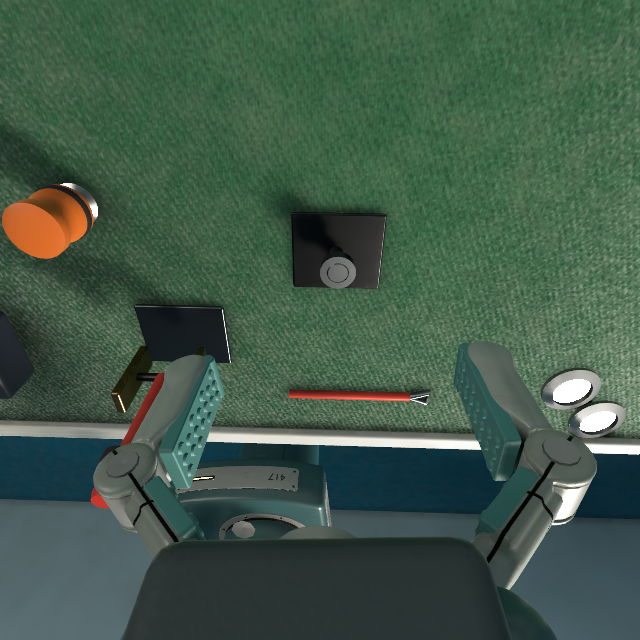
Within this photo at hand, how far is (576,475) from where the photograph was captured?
76 millimetres

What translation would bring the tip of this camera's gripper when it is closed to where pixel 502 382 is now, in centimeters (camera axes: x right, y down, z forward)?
(4.0, 0.1, -2.2)

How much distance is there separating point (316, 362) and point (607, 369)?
0.389 metres

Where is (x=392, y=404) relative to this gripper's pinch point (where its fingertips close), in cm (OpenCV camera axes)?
(10.1, 10.9, 46.4)

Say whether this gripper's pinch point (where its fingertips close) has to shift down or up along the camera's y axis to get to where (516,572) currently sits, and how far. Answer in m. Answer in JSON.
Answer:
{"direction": "down", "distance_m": 0.029}

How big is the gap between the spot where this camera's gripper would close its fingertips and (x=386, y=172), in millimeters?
325

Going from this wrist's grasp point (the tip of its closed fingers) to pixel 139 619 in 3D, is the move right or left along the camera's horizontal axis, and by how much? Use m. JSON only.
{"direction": "left", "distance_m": 0.019}

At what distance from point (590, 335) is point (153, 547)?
1.862 feet

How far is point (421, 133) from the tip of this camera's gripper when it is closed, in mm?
330

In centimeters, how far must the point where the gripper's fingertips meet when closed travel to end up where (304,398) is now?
47.3

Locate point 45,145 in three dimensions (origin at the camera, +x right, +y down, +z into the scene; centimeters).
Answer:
(-26.7, -17.0, 38.9)

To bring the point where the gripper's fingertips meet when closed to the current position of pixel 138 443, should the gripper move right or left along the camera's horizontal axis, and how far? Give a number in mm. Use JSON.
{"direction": "left", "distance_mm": 46}

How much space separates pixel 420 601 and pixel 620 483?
8.400 feet

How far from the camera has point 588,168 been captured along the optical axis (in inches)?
15.31

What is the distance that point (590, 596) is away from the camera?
72.79 inches

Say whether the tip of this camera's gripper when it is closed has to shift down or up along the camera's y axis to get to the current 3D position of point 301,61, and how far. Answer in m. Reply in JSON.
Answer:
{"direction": "up", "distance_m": 0.237}

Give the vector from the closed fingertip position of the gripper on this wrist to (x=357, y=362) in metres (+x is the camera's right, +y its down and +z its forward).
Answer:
(0.046, 0.043, 0.420)

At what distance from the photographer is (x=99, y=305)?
49.6cm

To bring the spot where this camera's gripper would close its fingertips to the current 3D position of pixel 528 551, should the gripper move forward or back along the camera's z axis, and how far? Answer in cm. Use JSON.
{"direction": "back", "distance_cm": 5.0}

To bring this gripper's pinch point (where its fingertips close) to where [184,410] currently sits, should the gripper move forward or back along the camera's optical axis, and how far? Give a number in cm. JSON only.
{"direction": "back", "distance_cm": 2.0}
